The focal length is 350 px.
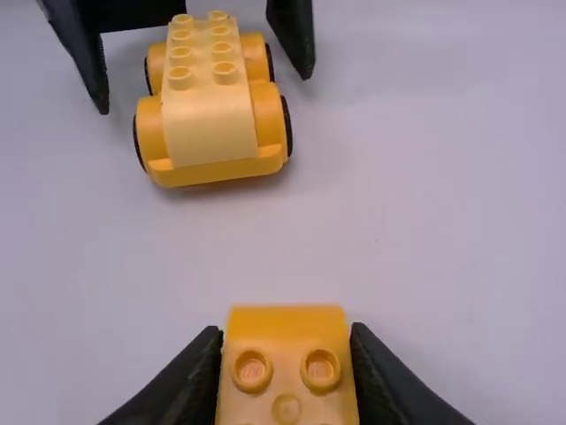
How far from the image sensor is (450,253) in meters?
0.126

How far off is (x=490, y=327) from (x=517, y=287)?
0.065ft

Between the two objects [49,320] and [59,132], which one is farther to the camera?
[59,132]

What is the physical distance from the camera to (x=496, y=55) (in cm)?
21.5

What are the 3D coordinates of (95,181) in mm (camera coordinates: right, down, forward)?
(-85, -16, 154)

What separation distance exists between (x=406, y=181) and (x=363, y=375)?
95 millimetres

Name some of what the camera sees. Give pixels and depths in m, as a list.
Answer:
- curved yellow block (285, 409): 0.076 m

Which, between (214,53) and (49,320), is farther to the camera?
(214,53)

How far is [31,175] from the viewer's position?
0.158m

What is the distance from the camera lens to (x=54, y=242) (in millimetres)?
134

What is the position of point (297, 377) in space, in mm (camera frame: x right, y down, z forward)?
(3, 37, 80)

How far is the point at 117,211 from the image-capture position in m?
0.143

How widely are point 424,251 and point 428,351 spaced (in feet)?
0.120

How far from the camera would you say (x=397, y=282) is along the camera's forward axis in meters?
0.119

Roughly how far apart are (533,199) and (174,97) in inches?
5.77

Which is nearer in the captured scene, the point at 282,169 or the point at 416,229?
the point at 416,229

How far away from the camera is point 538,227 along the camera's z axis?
0.432 feet

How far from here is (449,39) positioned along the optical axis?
0.751 ft
